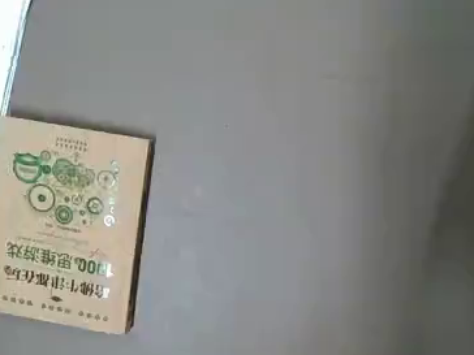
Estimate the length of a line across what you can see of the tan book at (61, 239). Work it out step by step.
Physical size ≈ 22.9 cm
Edge pixels: (52, 322), (75, 128)
Size in the image = √((75 - 52)² + (322 - 128)²) = 195 px
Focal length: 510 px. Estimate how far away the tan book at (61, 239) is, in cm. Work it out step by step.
Distance = focal length · physical size / size in the image = 510 · 22.9 / 195 = 59.9 cm
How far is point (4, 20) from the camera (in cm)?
54.2
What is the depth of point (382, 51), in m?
0.528
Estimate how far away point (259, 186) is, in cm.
56.5
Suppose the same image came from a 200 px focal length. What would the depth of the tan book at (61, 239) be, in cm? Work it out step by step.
Distance = focal length · physical size / size in the image = 200 · 22.9 / 195 = 23.5 cm
